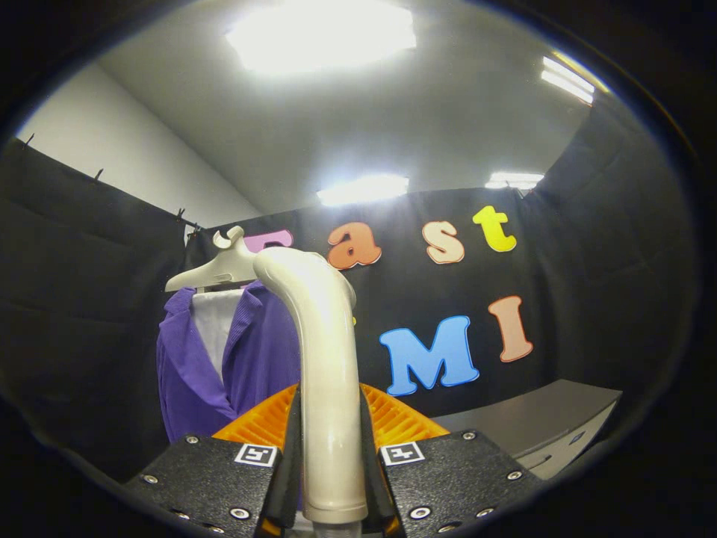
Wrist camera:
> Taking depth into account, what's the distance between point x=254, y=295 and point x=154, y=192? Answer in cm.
180.7
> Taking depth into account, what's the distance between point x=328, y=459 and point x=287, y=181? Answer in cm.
318.5
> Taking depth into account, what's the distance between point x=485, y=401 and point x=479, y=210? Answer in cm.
99.0
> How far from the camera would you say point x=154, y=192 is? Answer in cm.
130.1
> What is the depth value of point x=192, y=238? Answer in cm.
112.4
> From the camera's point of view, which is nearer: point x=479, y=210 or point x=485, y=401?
point x=485, y=401
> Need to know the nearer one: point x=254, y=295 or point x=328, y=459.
point x=328, y=459
